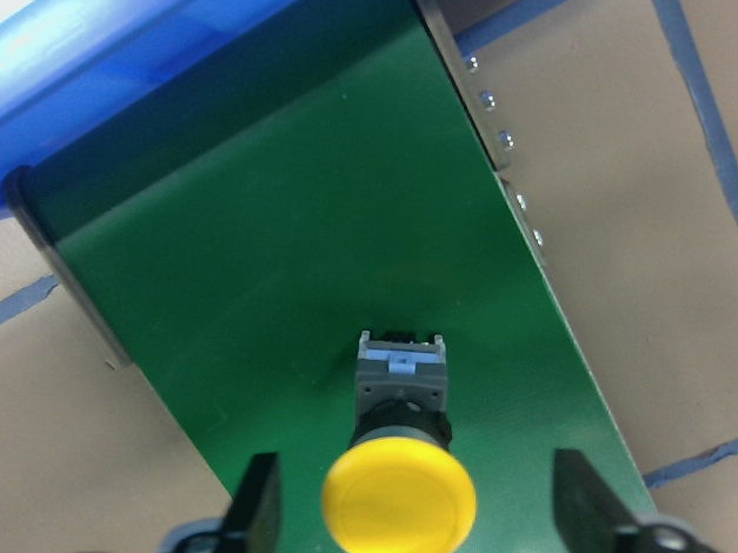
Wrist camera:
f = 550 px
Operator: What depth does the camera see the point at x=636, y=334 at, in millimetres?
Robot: It's roughly 270 mm from the lens.
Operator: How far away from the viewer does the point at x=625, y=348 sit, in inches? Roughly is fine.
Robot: I'd estimate 11 in.
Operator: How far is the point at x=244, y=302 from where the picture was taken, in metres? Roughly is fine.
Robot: About 0.20 m from the camera.
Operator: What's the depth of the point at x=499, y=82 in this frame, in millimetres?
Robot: Roughly 240 mm from the viewpoint.
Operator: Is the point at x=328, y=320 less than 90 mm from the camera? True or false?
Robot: False.
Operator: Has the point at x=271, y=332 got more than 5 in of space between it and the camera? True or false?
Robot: True.
